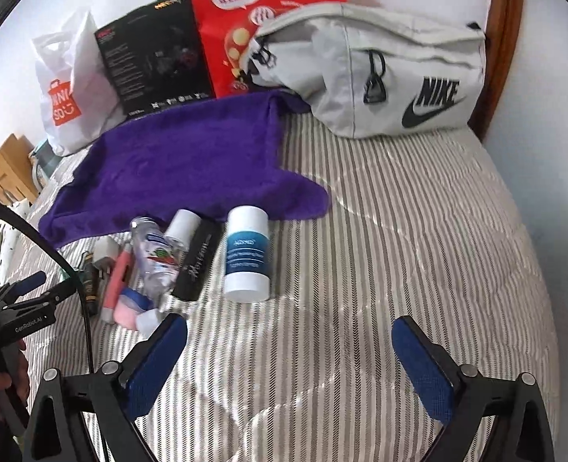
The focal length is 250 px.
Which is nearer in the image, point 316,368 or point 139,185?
point 316,368

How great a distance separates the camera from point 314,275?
205 mm

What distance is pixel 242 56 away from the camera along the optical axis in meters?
0.313

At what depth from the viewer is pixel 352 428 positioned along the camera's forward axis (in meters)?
0.131

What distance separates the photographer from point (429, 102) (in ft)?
0.821

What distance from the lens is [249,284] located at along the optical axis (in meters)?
0.173

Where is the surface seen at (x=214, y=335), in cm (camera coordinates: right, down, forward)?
(-5.7, 8.4, 18.2)

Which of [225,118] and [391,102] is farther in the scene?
[225,118]

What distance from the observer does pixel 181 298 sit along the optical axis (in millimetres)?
194

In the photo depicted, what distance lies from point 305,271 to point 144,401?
164mm

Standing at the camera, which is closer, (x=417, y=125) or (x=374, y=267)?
(x=374, y=267)

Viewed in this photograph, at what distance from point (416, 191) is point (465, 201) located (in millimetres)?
71

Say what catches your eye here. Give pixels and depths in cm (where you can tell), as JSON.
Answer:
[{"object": "black tube", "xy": [199, 263], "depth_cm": 20.9}, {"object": "clear bottle", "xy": [155, 256]}, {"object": "grey Nike pouch", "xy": [381, 69], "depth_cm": 21.5}]

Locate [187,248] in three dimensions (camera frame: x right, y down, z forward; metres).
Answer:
(-0.089, 0.015, 0.214)

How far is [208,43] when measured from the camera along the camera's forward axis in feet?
0.976

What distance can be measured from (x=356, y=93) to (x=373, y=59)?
4.7 cm

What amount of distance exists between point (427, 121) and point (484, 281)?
22.3 cm

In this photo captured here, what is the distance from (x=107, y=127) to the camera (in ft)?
1.303
